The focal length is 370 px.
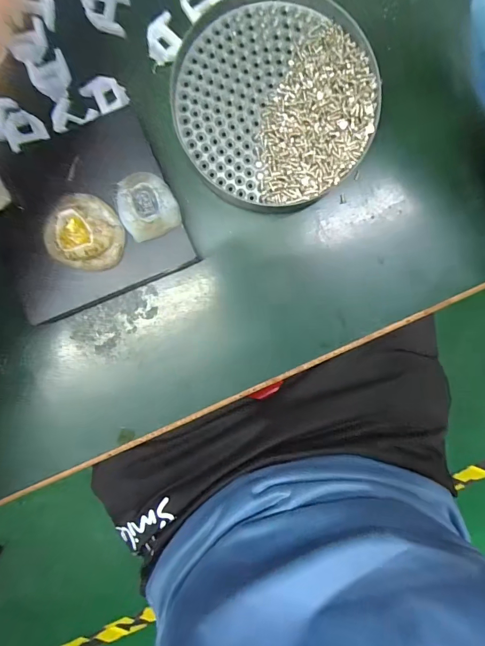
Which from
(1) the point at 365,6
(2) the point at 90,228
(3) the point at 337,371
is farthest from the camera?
(3) the point at 337,371

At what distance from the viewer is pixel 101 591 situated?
64.08 inches

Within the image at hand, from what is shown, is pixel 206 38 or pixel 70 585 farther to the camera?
pixel 70 585

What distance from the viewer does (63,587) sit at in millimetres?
1512

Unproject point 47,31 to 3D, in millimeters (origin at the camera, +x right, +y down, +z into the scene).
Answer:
(-113, -169, 214)

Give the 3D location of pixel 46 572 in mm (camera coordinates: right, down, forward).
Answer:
(-766, 975, 1440)

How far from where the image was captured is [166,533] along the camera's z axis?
41.4cm

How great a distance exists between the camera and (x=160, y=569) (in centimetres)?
39.8

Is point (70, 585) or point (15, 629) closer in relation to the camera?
point (15, 629)

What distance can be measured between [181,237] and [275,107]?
9.2 centimetres

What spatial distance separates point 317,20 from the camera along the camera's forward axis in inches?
8.21

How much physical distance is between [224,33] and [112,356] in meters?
0.202

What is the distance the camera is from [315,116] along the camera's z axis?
0.685ft

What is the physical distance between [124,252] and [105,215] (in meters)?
0.022

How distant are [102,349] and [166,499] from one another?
0.260 meters

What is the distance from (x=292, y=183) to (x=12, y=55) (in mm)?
177

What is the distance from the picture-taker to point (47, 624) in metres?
1.471

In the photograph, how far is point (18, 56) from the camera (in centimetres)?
21.3

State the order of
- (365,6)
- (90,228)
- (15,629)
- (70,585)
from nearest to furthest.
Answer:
(90,228) → (365,6) → (15,629) → (70,585)

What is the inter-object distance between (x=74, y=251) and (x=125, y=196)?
41 mm

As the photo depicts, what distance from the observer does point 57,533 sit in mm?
1432

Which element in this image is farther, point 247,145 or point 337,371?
point 337,371

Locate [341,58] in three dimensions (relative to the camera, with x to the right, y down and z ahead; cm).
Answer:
(5.5, -14.8, 20.6)
